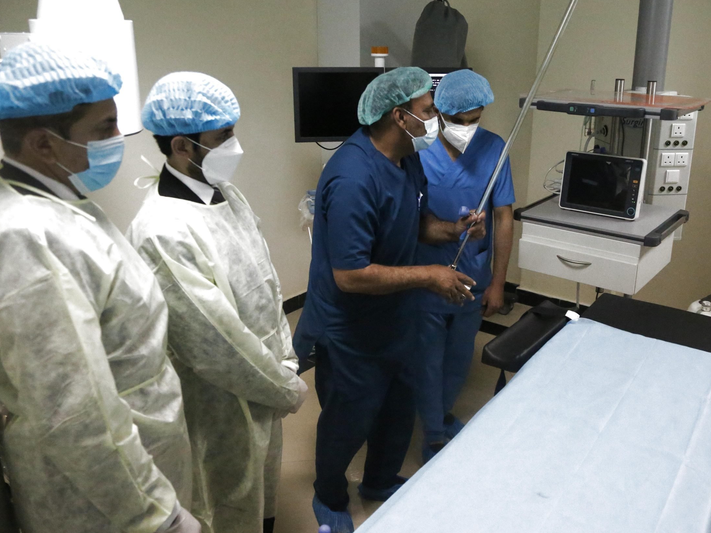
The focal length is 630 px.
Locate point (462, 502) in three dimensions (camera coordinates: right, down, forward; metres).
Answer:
(0.18, 0.40, 1.06)

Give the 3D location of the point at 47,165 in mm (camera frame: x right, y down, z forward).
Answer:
(-505, -166, 1044)

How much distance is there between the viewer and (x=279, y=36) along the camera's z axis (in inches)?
123

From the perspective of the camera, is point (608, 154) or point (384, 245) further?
point (608, 154)

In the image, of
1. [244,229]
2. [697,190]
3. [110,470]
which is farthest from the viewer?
[697,190]

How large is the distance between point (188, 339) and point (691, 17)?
254 cm

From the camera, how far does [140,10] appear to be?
253cm

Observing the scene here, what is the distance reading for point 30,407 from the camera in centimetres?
99

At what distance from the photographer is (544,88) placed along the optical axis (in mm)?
3008

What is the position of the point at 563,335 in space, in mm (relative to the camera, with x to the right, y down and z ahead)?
(528, 176, 1590)

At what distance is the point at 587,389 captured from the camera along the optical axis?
136cm

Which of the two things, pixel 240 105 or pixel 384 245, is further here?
pixel 240 105

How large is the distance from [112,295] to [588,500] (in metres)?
0.88

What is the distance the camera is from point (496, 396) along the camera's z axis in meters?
1.37

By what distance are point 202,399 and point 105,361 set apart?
18.7 inches

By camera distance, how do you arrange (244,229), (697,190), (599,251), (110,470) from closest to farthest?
(110,470) < (244,229) < (599,251) < (697,190)

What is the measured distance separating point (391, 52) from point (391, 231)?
188 centimetres

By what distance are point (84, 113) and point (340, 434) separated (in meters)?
1.20

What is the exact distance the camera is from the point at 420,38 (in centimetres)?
312

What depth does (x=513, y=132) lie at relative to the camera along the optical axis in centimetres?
181

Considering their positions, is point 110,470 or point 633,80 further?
point 633,80

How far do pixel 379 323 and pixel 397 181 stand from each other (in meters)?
0.41

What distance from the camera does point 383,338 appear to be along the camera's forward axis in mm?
1834
